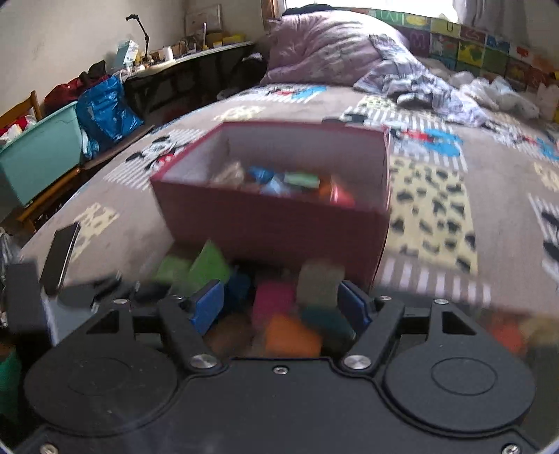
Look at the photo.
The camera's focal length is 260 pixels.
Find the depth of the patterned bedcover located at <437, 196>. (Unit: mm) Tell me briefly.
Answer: Roughly 388 mm from the viewpoint.
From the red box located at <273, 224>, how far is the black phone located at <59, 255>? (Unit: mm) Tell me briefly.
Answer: Around 414 mm.
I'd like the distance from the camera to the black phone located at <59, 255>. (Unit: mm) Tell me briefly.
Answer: About 348 mm.
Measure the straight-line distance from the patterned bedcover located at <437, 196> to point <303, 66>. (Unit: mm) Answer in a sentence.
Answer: I get 931 mm.
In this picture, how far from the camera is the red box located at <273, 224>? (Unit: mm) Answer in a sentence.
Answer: It's 257 mm away.
